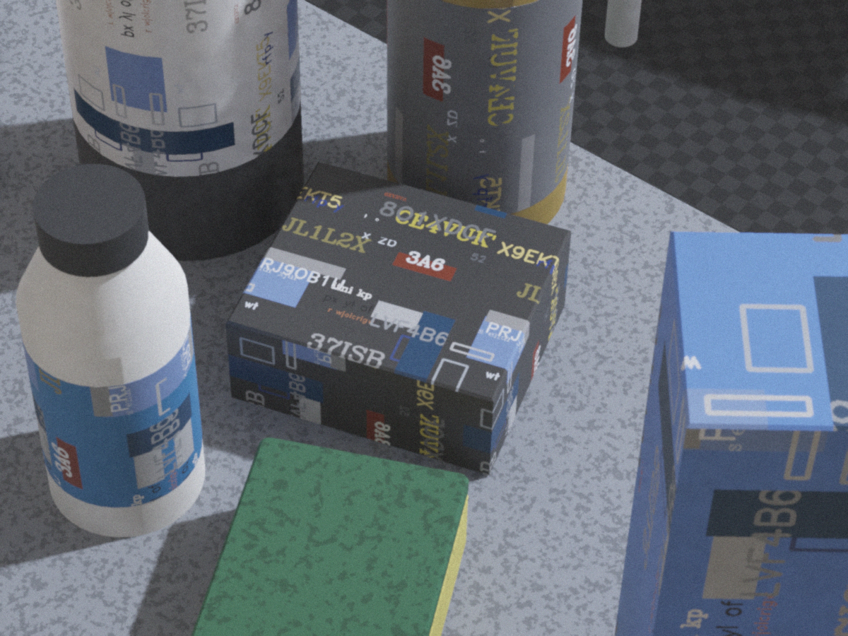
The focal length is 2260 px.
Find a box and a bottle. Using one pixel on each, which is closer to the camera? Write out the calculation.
Box: at (399, 316), depth ≈ 68.9 cm
Bottle: at (110, 357), depth ≈ 61.7 cm
Comparison: 61.7 < 68.9
Closer to the camera: bottle
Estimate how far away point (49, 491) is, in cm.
69.0
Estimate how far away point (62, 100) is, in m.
0.80
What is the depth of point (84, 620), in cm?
65.9
